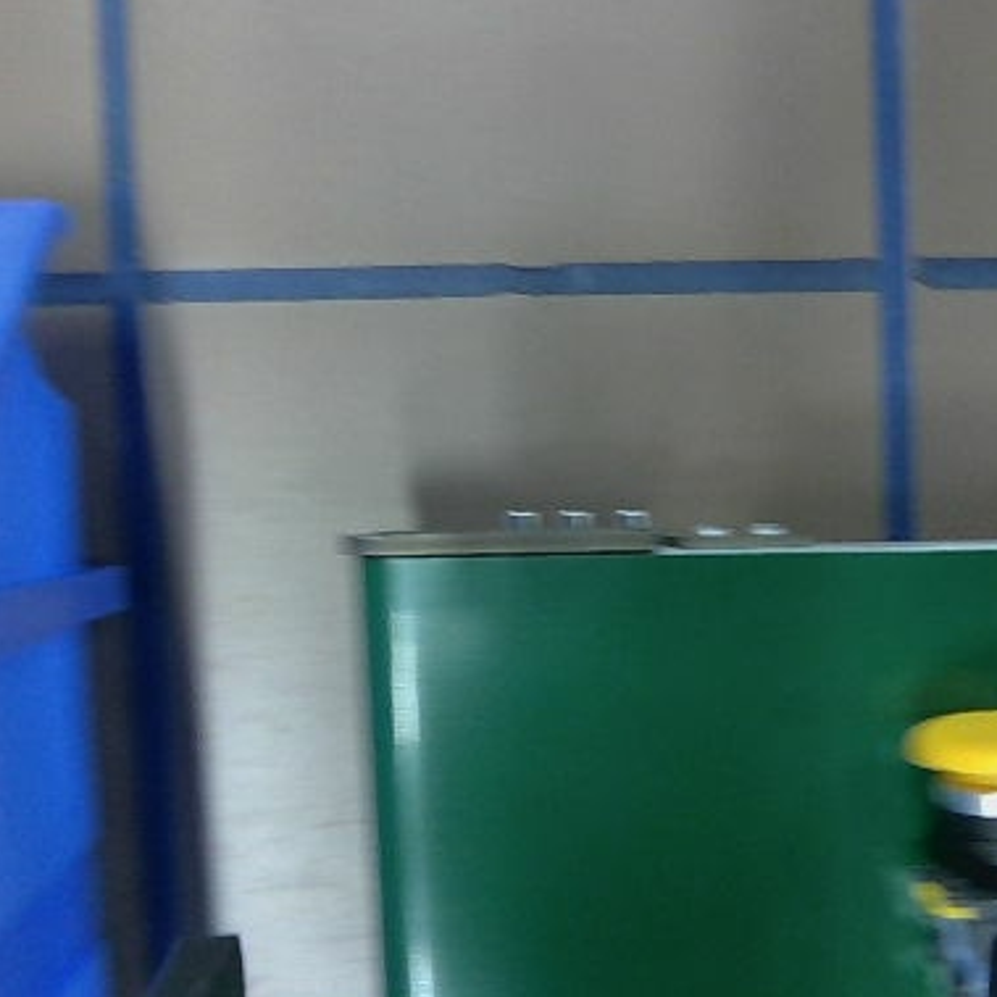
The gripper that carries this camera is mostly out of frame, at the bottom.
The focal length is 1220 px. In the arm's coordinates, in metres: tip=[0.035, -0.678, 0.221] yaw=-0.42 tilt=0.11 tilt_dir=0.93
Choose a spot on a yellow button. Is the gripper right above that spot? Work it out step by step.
Yellow button: pixel (979, 748)
Spot straight below the gripper: (573, 739)
Offset right in the image ≈ 0.103 m
Offset up in the image ≈ -0.004 m
Image right, in the arm's axes = (cos(yaw), sin(yaw)) = (cos(-0.42), sin(-0.42)) = (0.913, -0.408)
Image up, in the arm's axes = (-sin(yaw), cos(yaw)) = (0.408, 0.913)
Move = offset right * image right + offset up * image up = 0.103 * (0.913, -0.408) + (-0.004) * (0.408, 0.913) = (0.092, -0.046) m
Target = tip + move = (0.035, -0.678) + (0.092, -0.046) = (0.127, -0.724) m
Distance to move = sqrt(0.092^2 + (-0.046)^2) = 0.103 m
Lined up (within 0.02 m)? 0.103 >= 0.02, so no
